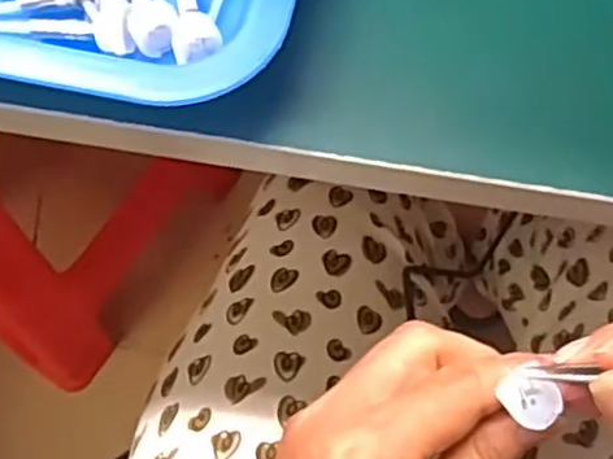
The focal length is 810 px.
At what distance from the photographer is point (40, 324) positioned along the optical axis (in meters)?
0.859

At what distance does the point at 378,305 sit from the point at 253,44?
269mm

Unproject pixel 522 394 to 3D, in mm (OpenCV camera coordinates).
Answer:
(67, 51, 251)

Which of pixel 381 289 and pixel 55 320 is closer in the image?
pixel 381 289

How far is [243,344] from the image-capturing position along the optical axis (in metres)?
0.474

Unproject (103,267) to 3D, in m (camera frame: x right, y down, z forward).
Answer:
(-0.216, 0.041, 0.875)

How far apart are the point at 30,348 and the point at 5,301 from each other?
112mm

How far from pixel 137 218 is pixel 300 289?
433 millimetres

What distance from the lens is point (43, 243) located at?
1.081 metres

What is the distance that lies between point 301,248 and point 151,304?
0.526 m

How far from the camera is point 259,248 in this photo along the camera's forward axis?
52.0 centimetres

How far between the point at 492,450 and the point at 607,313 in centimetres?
28.9

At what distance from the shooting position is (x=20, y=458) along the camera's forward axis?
3.242ft

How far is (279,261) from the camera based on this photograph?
0.506m

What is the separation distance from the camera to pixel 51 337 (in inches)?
34.94

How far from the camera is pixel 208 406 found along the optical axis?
45.7 cm

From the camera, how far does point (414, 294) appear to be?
0.526m

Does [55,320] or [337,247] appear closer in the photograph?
[337,247]

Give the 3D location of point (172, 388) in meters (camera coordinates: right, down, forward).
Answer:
(-0.079, 0.093, 0.482)

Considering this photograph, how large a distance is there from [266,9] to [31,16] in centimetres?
9.2
